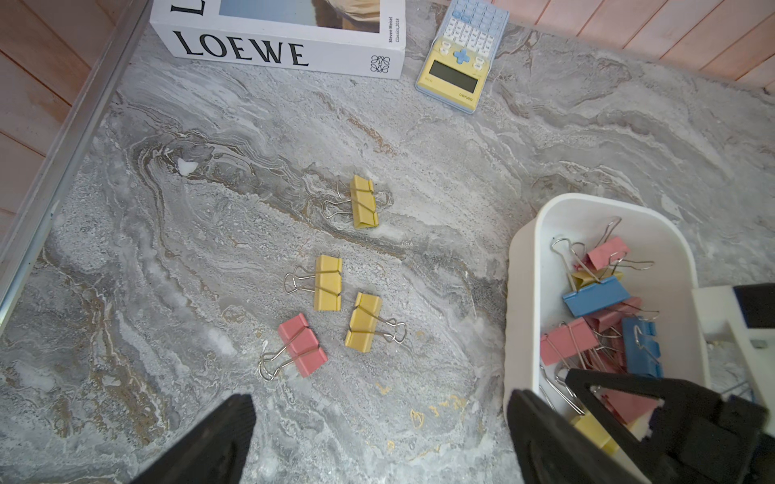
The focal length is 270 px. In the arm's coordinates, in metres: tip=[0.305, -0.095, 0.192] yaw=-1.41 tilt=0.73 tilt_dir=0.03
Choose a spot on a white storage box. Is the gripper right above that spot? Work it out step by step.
White storage box: pixel (574, 215)
Where the gripper would land: (360, 352)
Error right in the picture ~ 0.220 m
Error up in the picture ~ 0.126 m
Picture right, in the arm's axes = (cos(yaw), sin(yaw)) = (cos(-1.41), sin(-1.41)) = (0.160, -0.987)
Picture up, in the arm's axes = (-sin(yaw), cos(yaw)) = (0.987, 0.160)
Move = error right * picture right + error up * picture up = 0.220 * (0.160, -0.987) + 0.126 * (0.987, 0.160) = (0.160, -0.197) m
Goal = tip + move = (0.305, -0.095) + (0.160, -0.197) = (0.465, -0.292) m
Length of the move = sqrt(0.160**2 + (-0.197)**2) = 0.254 m
Lined up (within 0.02 m)? 0.254 >= 0.02, so no
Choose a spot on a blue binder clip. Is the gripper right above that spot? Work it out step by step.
Blue binder clip: pixel (639, 331)
Where the gripper would land: (360, 352)
Error right in the picture ~ 0.270 m
Error up in the picture ~ 0.017 m
Picture right, in the arm's axes = (cos(yaw), sin(yaw)) = (cos(-1.41), sin(-1.41)) = (0.160, -0.987)
Picture up, in the arm's axes = (-sin(yaw), cos(yaw)) = (0.987, 0.160)
Move = error right * picture right + error up * picture up = 0.270 * (0.160, -0.987) + 0.017 * (0.987, 0.160) = (0.060, -0.264) m
Goal = tip + move = (0.305, -0.095) + (0.060, -0.264) = (0.365, -0.359) m
Length of the move = sqrt(0.060**2 + (-0.264)**2) = 0.271 m
Lined up (within 0.02 m)? 0.271 >= 0.02, so no
